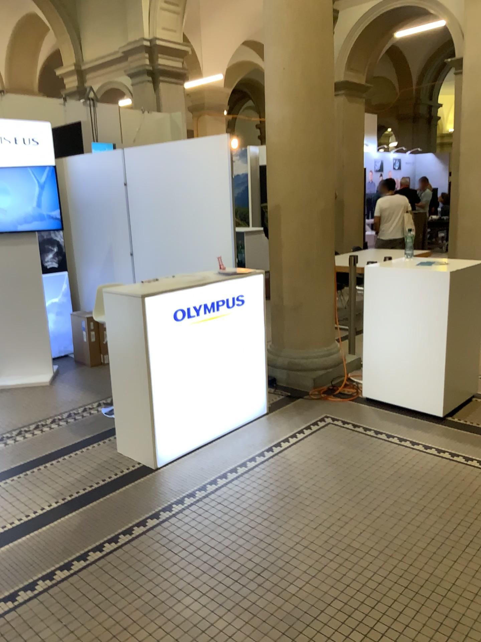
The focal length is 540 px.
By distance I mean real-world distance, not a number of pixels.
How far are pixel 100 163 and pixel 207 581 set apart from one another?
3603 millimetres

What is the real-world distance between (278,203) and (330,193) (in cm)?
43

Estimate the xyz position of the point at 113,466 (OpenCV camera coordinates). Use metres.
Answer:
(-0.75, 0.85, 3.11)

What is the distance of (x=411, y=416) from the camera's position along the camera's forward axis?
12.0ft

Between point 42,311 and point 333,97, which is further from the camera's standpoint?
point 42,311

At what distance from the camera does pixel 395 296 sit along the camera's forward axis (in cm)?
366

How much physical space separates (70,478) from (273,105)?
9.59ft

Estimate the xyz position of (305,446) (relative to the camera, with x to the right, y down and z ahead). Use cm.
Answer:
(39, 77, 326)

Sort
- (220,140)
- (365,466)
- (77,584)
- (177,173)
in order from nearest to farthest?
(77,584) → (365,466) → (220,140) → (177,173)

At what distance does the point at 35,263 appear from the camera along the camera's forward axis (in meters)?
4.58

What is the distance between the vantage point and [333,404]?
396 centimetres

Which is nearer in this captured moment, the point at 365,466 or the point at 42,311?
the point at 365,466

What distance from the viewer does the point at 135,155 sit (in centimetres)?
452

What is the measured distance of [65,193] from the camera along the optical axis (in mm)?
4586

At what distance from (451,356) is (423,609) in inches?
72.7

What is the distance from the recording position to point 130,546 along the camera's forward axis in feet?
7.81

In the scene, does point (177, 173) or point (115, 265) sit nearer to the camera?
point (177, 173)

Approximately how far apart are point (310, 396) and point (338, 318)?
708mm

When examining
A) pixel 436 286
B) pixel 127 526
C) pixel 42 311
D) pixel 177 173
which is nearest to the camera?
pixel 127 526

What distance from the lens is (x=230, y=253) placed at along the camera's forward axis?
404 centimetres

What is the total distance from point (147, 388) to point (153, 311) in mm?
436

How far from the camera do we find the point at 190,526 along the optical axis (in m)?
2.51

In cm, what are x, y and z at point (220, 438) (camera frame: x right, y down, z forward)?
(-13, 76, 341)
